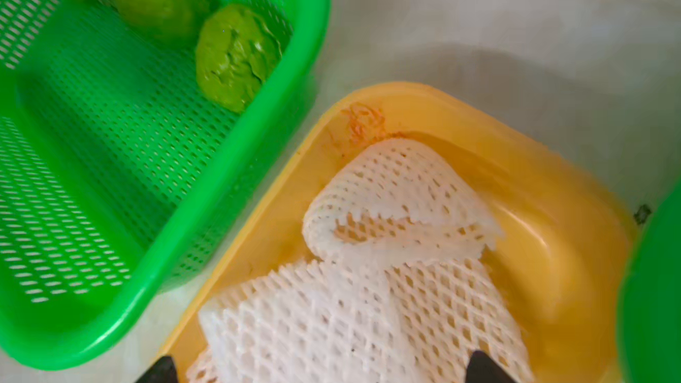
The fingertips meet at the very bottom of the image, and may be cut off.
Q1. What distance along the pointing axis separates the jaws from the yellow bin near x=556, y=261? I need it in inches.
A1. ~3.4 inches

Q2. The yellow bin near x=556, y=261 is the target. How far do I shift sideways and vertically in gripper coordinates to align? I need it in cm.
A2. right: 12.7 centimetres, then down: 2.9 centimetres

